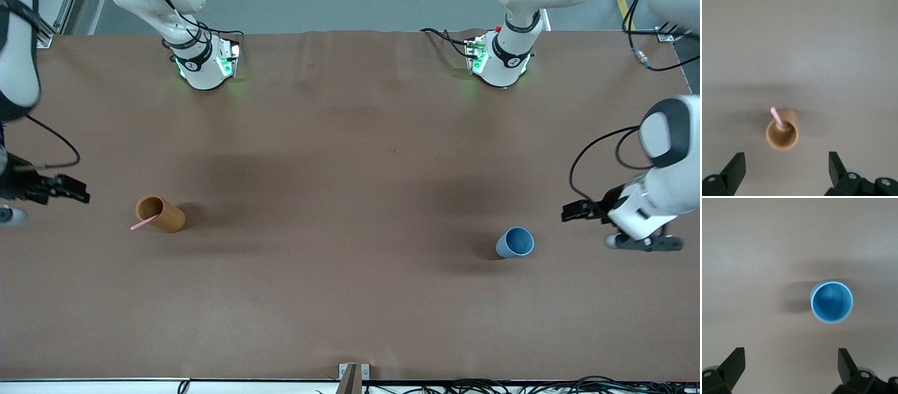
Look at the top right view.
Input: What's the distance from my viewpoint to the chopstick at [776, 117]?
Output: about 37.9 centimetres
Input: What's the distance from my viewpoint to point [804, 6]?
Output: about 45.6 centimetres
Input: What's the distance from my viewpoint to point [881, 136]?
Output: about 52.6 centimetres
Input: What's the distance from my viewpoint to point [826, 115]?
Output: about 51.1 centimetres
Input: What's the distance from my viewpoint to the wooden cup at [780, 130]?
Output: about 50.0 centimetres
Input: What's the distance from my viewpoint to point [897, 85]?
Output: about 49.9 centimetres
